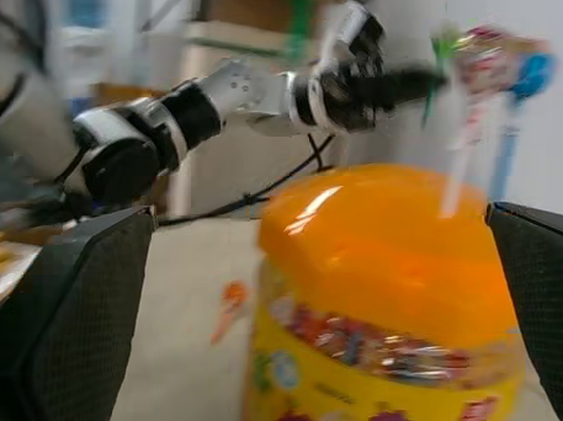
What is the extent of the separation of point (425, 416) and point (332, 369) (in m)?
0.042

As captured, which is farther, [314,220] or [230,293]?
[230,293]

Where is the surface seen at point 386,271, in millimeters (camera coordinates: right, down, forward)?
(42, 24, 192)

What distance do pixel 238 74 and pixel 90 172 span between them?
16.1 centimetres

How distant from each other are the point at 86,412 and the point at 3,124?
0.302 m

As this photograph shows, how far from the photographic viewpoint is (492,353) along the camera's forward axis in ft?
0.628

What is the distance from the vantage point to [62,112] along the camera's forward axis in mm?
354

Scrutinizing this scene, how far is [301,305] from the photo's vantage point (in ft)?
0.688

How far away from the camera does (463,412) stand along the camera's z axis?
199mm

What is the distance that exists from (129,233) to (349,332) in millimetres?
129

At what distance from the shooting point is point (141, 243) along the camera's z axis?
97 mm

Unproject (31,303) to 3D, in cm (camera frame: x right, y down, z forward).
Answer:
(-3.2, 1.2, 6.4)

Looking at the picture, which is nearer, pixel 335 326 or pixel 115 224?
pixel 115 224

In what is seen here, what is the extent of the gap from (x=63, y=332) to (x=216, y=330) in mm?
461

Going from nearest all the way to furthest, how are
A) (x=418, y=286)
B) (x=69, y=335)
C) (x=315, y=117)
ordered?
(x=69, y=335), (x=418, y=286), (x=315, y=117)

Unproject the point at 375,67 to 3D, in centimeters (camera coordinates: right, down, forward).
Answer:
(8.1, -12.4, 41.2)

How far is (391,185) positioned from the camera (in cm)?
25.3

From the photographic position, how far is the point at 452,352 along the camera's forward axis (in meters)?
0.191

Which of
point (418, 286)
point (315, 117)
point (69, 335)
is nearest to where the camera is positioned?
point (69, 335)

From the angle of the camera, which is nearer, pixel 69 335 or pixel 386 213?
pixel 69 335

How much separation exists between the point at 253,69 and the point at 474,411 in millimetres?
351

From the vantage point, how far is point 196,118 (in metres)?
0.422

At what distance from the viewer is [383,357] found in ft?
0.635
